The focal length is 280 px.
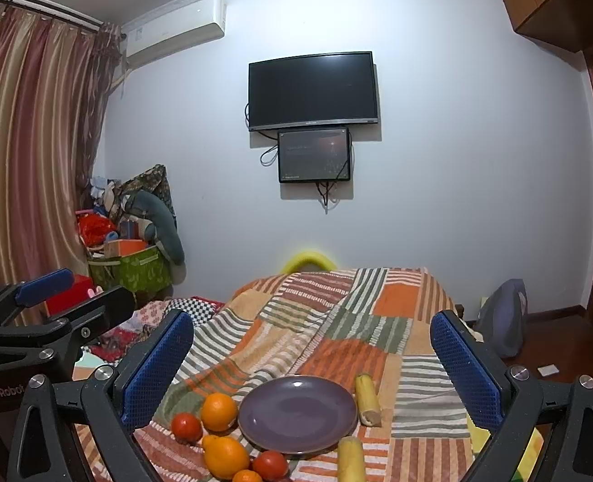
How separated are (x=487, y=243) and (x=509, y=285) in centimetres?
29.7

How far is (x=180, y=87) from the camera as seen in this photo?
5.327ft

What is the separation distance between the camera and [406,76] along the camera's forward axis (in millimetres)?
1321

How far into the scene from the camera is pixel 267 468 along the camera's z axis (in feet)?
0.87

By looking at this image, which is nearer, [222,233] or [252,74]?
[252,74]

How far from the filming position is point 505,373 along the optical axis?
0.07 meters

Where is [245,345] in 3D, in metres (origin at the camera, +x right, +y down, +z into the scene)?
(-0.125, 0.252, 0.639)

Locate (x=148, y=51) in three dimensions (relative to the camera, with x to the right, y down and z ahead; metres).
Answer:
(-1.134, -1.404, 1.532)

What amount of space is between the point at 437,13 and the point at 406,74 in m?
0.56

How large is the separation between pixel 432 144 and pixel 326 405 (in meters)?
1.44

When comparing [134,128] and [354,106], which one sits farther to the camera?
[134,128]

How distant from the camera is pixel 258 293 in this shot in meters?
0.82

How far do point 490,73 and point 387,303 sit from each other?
61.58 inches

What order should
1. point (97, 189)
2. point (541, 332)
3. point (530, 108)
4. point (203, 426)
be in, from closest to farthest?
point (203, 426), point (530, 108), point (541, 332), point (97, 189)

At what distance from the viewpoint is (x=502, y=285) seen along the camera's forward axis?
51.60 inches

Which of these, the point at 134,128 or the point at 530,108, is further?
the point at 134,128

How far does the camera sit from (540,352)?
1.11 m

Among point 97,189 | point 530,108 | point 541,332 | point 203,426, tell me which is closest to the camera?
point 203,426

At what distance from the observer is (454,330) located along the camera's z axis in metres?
0.10

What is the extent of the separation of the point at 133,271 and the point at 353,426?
155.6 cm

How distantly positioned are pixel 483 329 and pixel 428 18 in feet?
6.29

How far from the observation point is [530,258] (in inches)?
52.86

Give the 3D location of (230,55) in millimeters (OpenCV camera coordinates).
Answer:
(-445, -1204, 1509)
